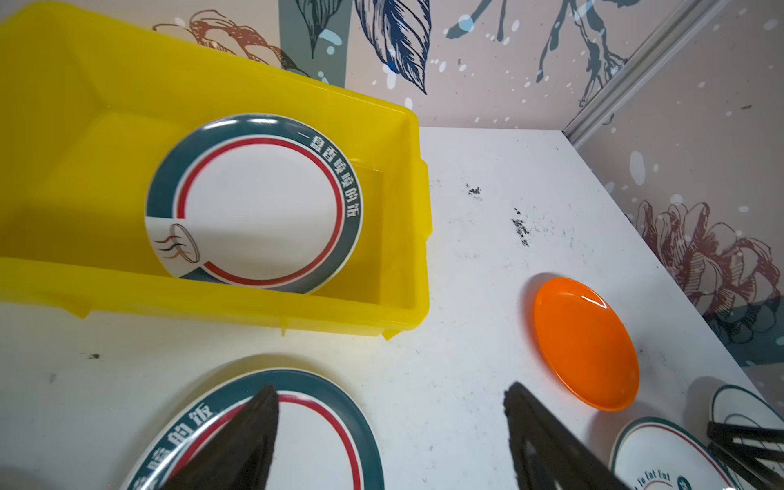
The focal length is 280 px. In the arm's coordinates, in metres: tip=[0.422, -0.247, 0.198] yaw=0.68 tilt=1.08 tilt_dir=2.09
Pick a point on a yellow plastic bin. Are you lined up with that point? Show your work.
Yellow plastic bin: at (107, 89)
Spot straight below the gripper: (327, 423)
Gap right in the image ≈ -0.264 m
Gap up in the image ≈ 0.273 m
Image right, in the arm's axes = (cos(yaw), sin(yaw)) = (cos(0.68), sin(0.68)) = (0.778, 0.629)
Image up, in the arm's axes = (-sin(yaw), cos(yaw)) = (-0.629, 0.778)
Move = gap right × image right + gap up × image up = -0.264 × (0.778, 0.629) + 0.273 × (-0.629, 0.778) = (-0.377, 0.046) m
New position = tip + move = (0.422, -0.247) + (-0.377, 0.046) = (0.045, -0.201) m
Distance to move = √((-0.377)² + 0.046²) = 0.380 m
Lined up (within 0.02 m)? 0.380 ≥ 0.02, so no
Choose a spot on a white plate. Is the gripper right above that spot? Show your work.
White plate: at (660, 458)
Spot straight below the gripper: (327, 423)
Gap right in the image ≈ 0.383 m
Gap up in the image ≈ -0.031 m
Image right, in the arm's axes = (cos(yaw), sin(yaw)) = (cos(0.68), sin(0.68)) = (0.778, 0.629)
Image up, in the arm's axes = (-sin(yaw), cos(yaw)) = (-0.629, 0.778)
Move = gap right × image right + gap up × image up = 0.383 × (0.778, 0.629) + (-0.031) × (-0.629, 0.778) = (0.317, 0.217) m
New position = tip + move = (0.422, -0.247) + (0.317, 0.217) = (0.739, -0.030) m
Distance to move = √(0.317² + 0.217²) = 0.384 m
Lined up (within 0.02 m)? 0.384 ≥ 0.02, so no
